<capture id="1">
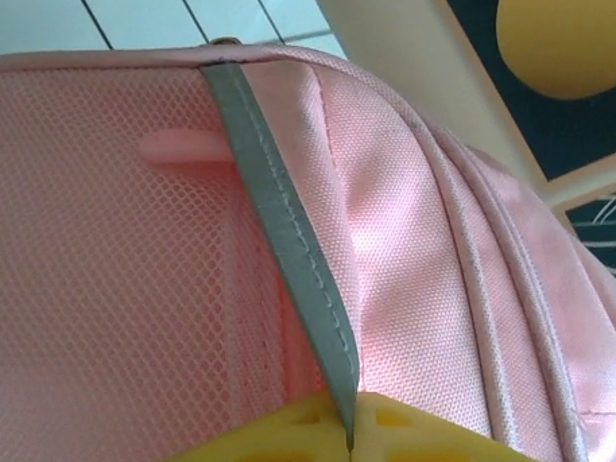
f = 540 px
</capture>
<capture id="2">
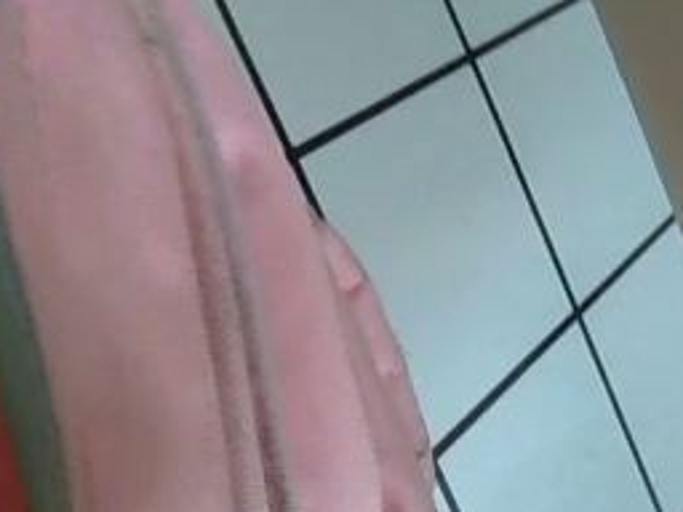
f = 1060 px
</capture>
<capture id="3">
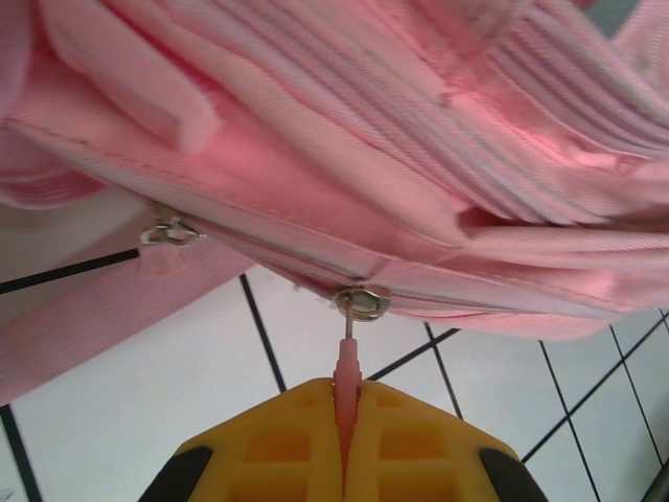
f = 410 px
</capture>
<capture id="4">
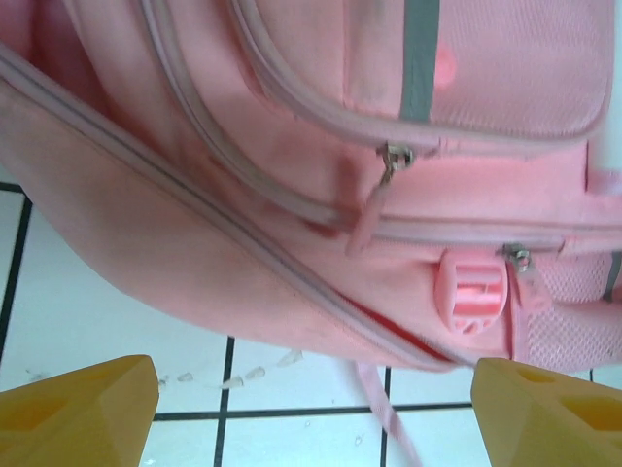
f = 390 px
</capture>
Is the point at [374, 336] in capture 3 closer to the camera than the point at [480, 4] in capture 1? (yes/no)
yes
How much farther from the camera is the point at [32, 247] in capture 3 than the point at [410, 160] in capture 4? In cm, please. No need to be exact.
3 cm
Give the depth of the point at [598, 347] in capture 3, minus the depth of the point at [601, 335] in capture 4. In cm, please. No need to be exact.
14 cm
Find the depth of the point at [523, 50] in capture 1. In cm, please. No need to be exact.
about 60 cm
